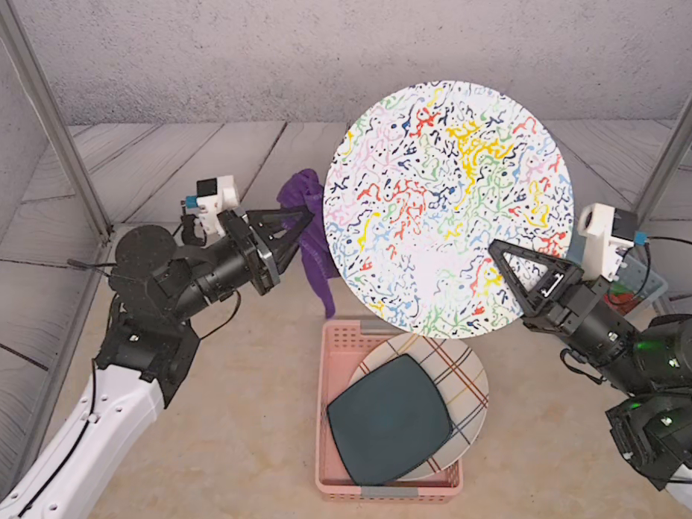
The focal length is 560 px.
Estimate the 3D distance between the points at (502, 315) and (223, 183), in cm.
35.1
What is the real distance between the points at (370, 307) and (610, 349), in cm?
23.7
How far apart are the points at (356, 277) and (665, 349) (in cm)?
27.7
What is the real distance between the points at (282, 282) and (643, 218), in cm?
93.8
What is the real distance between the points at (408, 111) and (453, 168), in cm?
7.2
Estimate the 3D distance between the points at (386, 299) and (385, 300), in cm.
0.2
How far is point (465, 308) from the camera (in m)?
0.563
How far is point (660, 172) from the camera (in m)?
1.142
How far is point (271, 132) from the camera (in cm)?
109.8
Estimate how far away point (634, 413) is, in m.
0.530
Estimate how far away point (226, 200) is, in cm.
66.2
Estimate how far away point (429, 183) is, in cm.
55.7
